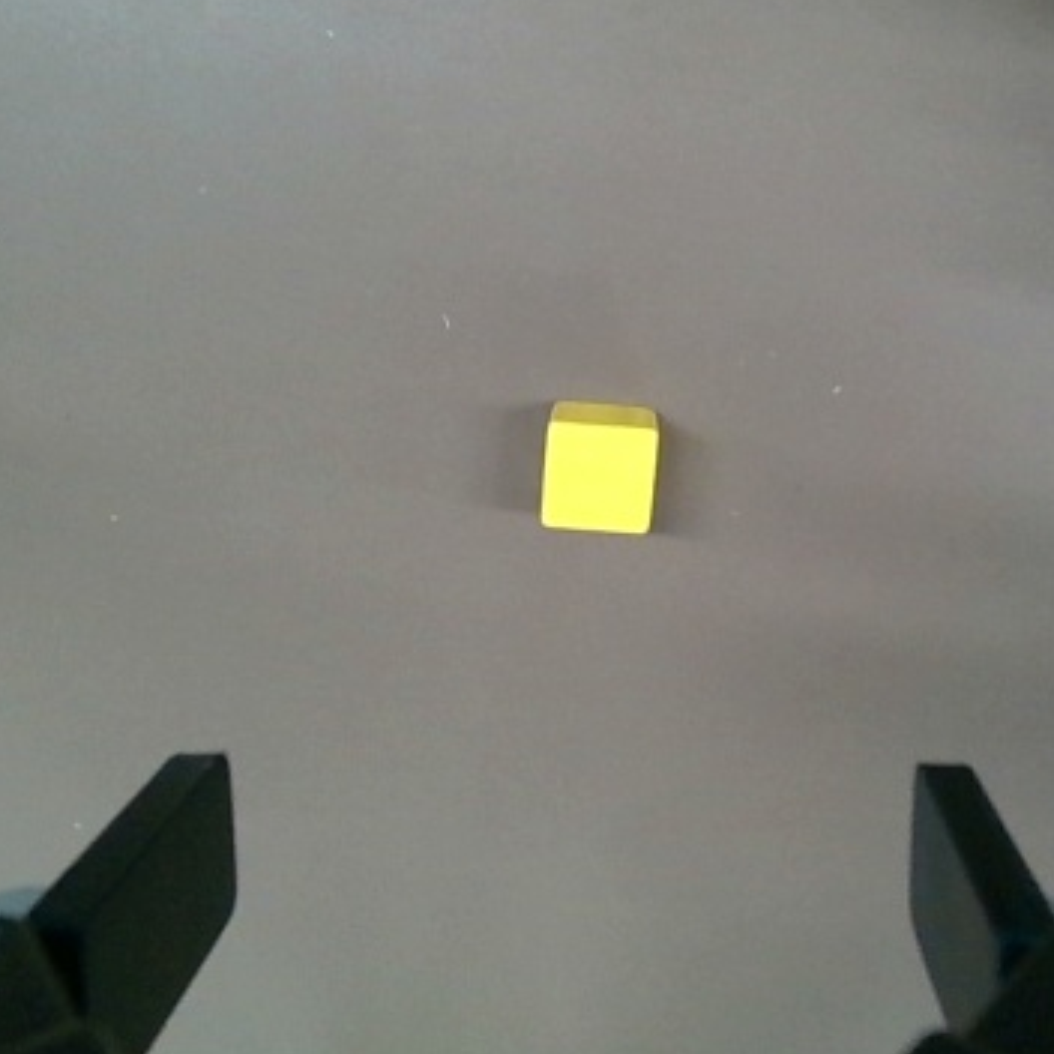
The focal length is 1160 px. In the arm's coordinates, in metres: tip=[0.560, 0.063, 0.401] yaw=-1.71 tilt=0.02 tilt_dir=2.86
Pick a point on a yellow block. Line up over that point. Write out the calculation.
Yellow block: pixel (603, 447)
Spot straight below the gripper: (632, 380)
Offset right in the picture: about -0.013 m
Offset up in the picture: about -0.023 m
Picture right, in the arm's axes = (cos(yaw), sin(yaw)) = (cos(-1.71), sin(-1.71)) = (-0.139, -0.990)
Picture up, in the arm's axes = (-sin(yaw), cos(yaw)) = (0.990, -0.139)
Move = offset right * picture right + offset up * picture up = -0.013 * (-0.139, -0.990) + (-0.023) * (0.990, -0.139) = (-0.021, 0.016) m
Target = tip + move = (0.560, 0.063) + (-0.021, 0.016) = (0.539, 0.079) m
Length of the move = sqrt((-0.021)^2 + 0.016^2) = 0.026 m
Already lined up (within 0.02 m)? 0.026 >= 0.02, so no
